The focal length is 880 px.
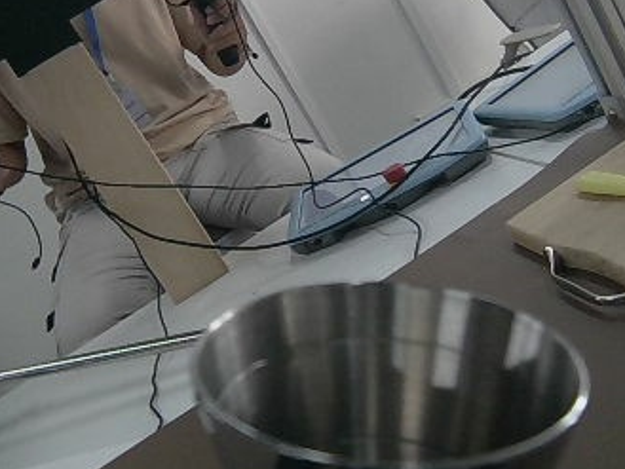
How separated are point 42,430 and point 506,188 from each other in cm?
64.9

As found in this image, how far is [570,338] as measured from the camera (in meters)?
0.506

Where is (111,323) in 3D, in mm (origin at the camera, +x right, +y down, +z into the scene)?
(-324, 143, 1431)

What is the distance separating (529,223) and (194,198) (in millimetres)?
1112

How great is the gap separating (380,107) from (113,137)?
5.337ft

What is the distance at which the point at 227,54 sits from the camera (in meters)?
1.605

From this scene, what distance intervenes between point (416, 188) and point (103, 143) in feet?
1.457

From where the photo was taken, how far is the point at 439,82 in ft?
9.175

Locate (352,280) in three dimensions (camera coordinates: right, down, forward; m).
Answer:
(0.046, 0.053, 1.036)

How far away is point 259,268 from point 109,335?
10.70 inches

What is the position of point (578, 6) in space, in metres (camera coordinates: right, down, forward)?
(0.209, -0.179, 0.687)

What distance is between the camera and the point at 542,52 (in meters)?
1.366

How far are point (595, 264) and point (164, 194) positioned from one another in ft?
2.689

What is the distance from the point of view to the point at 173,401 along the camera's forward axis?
996mm

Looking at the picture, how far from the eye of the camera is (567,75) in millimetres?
1171

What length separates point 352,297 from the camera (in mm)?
294

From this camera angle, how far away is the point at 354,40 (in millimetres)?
2693

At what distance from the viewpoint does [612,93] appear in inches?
27.94
